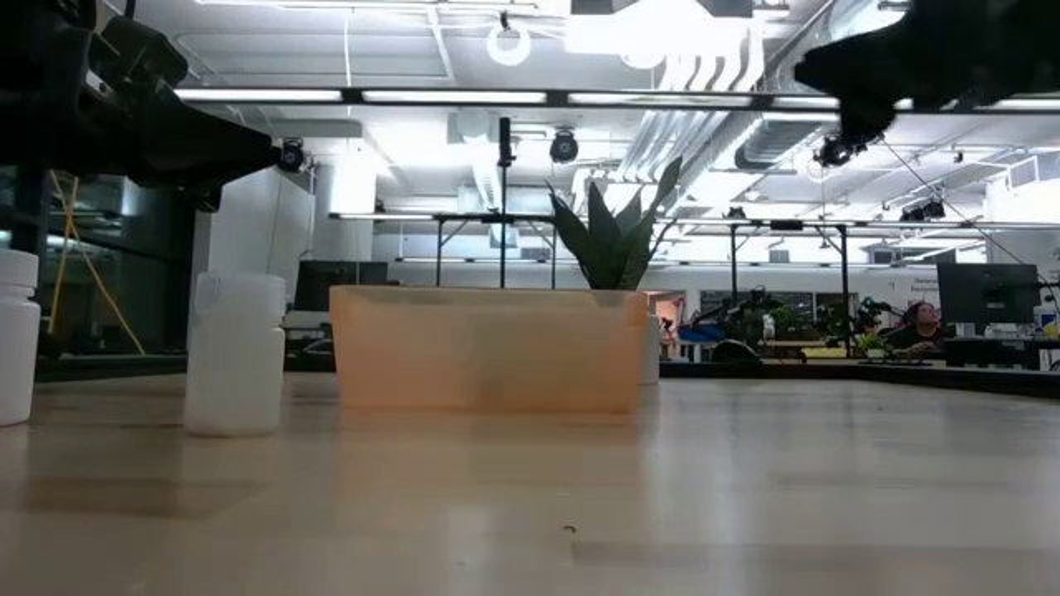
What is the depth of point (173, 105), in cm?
37.0
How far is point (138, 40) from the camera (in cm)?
38.3
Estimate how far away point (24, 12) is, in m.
0.38
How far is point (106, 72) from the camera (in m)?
0.38
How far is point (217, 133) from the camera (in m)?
0.38
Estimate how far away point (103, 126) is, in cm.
37.0
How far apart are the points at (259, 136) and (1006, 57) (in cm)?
47.2
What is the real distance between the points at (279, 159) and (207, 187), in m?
0.06
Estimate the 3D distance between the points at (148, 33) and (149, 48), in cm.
1.3
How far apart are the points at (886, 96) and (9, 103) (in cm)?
60.6
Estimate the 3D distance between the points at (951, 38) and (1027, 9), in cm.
5.0
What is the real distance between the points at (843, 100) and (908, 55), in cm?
4.5
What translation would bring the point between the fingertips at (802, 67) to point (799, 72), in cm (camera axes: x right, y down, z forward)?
0.1, 0.1, 0.6
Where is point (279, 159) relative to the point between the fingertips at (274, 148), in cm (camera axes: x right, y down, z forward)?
-0.2, 0.6, 1.3
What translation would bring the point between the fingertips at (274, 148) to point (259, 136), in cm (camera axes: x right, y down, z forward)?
-0.2, -0.3, -1.8
